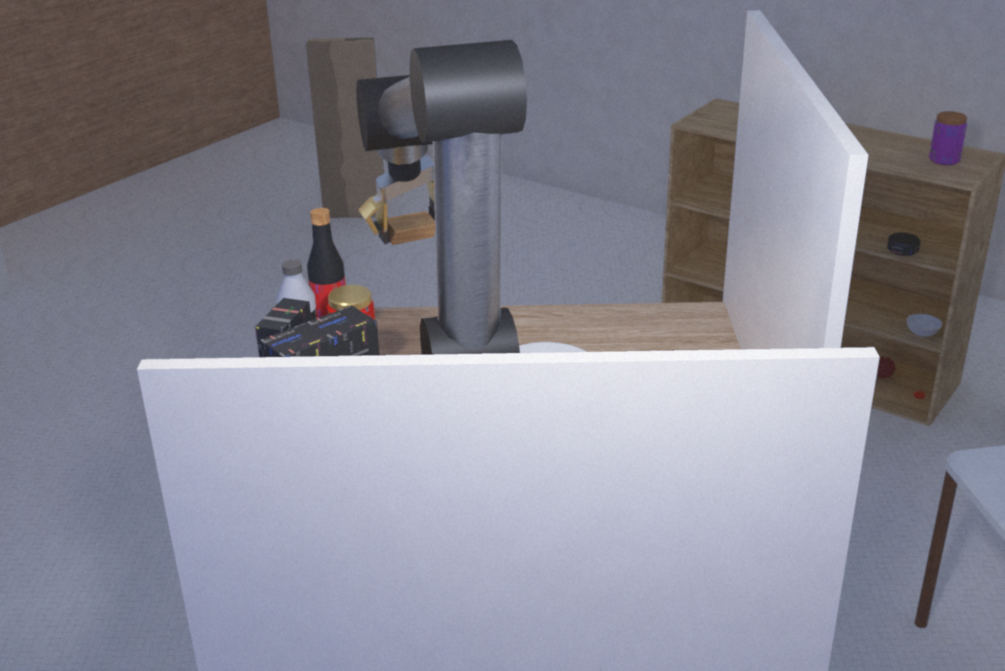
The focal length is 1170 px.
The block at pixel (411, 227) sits 6 feet from the camera.
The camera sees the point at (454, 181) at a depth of 5 feet.
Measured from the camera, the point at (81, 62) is 16 feet away.
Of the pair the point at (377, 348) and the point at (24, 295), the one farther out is the point at (24, 295).
